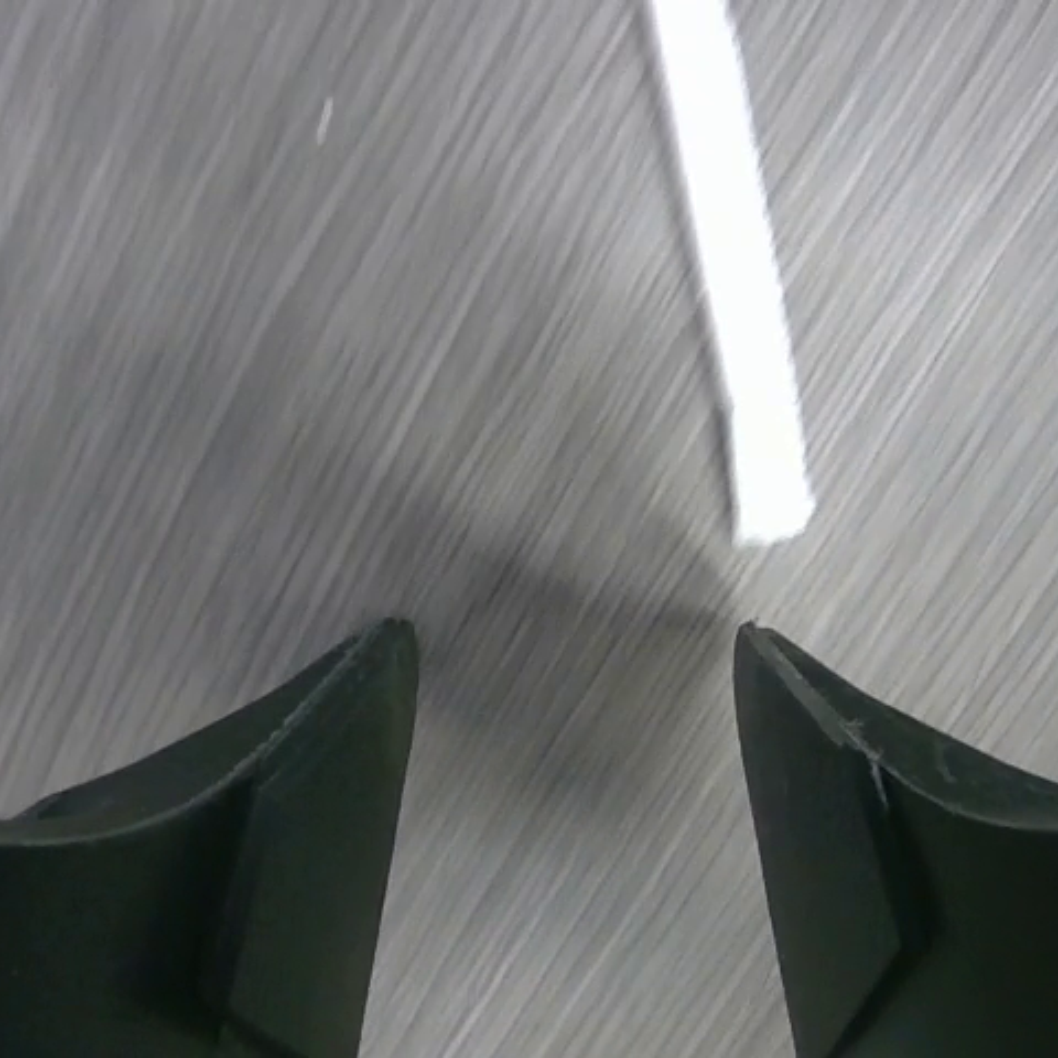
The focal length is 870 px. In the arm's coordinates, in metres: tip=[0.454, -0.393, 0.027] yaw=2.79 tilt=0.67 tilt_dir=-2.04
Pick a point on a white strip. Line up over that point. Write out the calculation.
White strip: at (735, 287)
Spot straight below the gripper: (570, 627)
Error right in the image ~ 0.027 m
Error up in the image ~ 0.059 m
Image right, in the arm's axes = (cos(yaw), sin(yaw)) = (cos(2.79), sin(2.79)) = (-0.939, 0.344)
Image up, in the arm's axes = (-sin(yaw), cos(yaw)) = (-0.344, -0.939)
Move = error right * image right + error up * image up = 0.027 * (-0.939, 0.344) + 0.059 * (-0.344, -0.939) = (-0.046, -0.046) m
Goal = tip + move = (0.454, -0.393) + (-0.046, -0.046) = (0.408, -0.439) m
Length of the move = sqrt((-0.046)**2 + (-0.046)**2) = 0.065 m
Lined up to begin with (within 0.02 m)? 0.065 >= 0.02, so no
